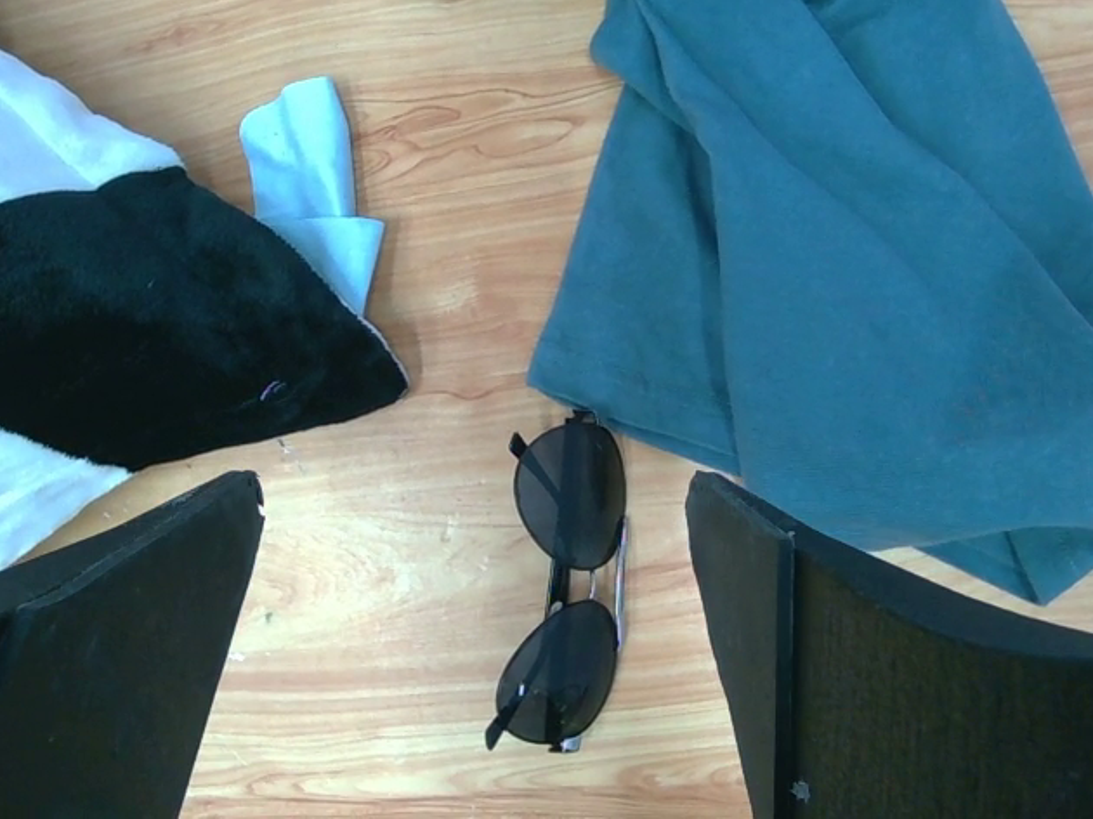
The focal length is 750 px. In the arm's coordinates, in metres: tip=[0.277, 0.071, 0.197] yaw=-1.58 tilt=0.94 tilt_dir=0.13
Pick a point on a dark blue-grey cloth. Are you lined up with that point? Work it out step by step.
Dark blue-grey cloth: pixel (850, 320)
Where the gripper would land if lowered straight down: (557, 470)
Gap right in the image ≈ 0.109 m
Gap up in the image ≈ 0.054 m
Image right, in the arm's axes = (cos(yaw), sin(yaw)) = (cos(-1.58), sin(-1.58)) = (-0.009, -1.000)
Image up, in the arm's axes = (-sin(yaw), cos(yaw)) = (1.000, -0.009)
Move = gap right · image right + gap up · image up = 0.109 · (-0.009, -1.000) + 0.054 · (1.000, -0.009) = (0.053, -0.109) m
Goal = tip + move = (0.277, 0.071) + (0.053, -0.109) = (0.330, -0.038) m
Distance to move = √(0.053² + (-0.109)²) = 0.121 m
Lined up (within 0.02 m)? 0.121 ≥ 0.02, so no
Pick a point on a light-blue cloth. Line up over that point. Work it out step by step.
Light-blue cloth: pixel (294, 129)
Where the gripper would land if lowered straight down: (557, 470)
Gap right in the image ≈ -0.120 m
Gap up in the image ≈ 0.154 m
Image right, in the arm's axes = (cos(yaw), sin(yaw)) = (cos(-1.58), sin(-1.58)) = (-0.009, -1.000)
Image up, in the arm's axes = (-sin(yaw), cos(yaw)) = (1.000, -0.009)
Move = gap right · image right + gap up · image up = -0.120 · (-0.009, -1.000) + 0.154 · (1.000, -0.009) = (0.155, 0.119) m
Goal = tip + move = (0.277, 0.071) + (0.155, 0.119) = (0.432, 0.190) m
Distance to move = √(0.155² + 0.119²) = 0.195 m
Lined up before moving (within 0.02 m)? 0.195 ≥ 0.02, so no
